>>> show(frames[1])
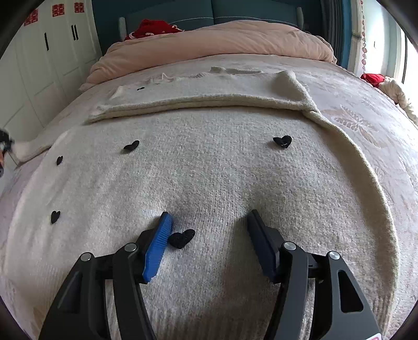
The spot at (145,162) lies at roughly 5 inches from the camera.
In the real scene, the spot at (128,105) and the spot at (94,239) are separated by 8 inches, point to point.
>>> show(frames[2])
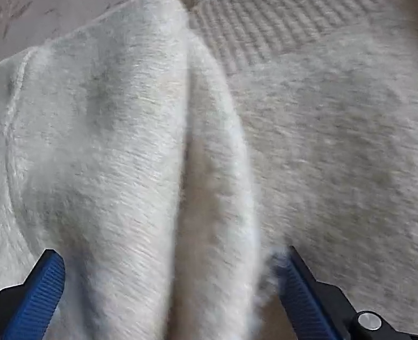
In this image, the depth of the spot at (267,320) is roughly 5 inches.
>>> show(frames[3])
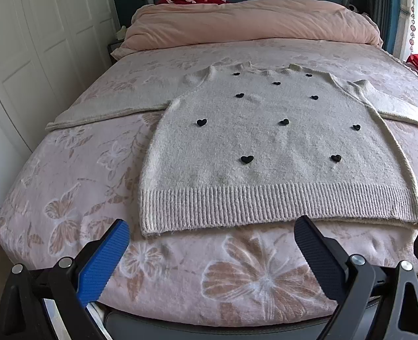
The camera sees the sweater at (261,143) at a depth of 14 inches.
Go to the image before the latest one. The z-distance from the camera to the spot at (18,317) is 3 inches.
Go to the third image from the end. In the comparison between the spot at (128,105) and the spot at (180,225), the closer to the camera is the spot at (180,225).
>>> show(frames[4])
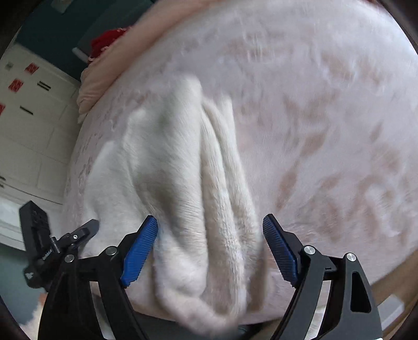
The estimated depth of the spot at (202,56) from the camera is 11 inches.
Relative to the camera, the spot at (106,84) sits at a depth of 28 inches.
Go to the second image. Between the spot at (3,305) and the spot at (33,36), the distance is 12 inches.
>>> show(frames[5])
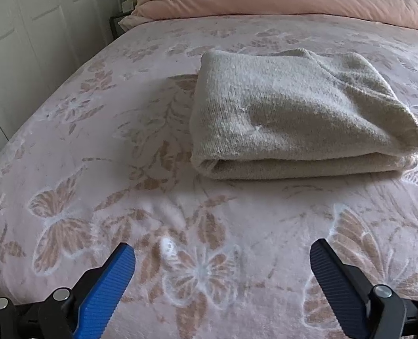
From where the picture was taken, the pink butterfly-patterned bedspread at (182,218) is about 8 inches away.
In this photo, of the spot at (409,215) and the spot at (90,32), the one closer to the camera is the spot at (409,215).
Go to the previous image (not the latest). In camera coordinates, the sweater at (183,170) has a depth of 5 inches.
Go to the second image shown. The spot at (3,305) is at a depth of 3 inches.
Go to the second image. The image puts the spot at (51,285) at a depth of 4 inches.
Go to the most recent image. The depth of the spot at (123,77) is 18 inches.
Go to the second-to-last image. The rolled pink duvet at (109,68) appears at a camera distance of 26 inches.
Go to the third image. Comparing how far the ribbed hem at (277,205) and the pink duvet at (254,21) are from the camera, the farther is the pink duvet.
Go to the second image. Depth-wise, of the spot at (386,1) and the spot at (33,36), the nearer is the spot at (386,1).
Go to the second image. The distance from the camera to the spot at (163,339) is 4 inches.
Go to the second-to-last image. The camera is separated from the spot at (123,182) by 6 inches.
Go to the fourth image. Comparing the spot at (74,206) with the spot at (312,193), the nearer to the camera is the spot at (312,193).
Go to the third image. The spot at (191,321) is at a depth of 7 inches.
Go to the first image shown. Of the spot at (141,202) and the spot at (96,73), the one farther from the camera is the spot at (96,73).
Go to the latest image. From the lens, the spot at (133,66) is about 20 inches away.
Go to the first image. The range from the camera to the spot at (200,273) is 3 inches.
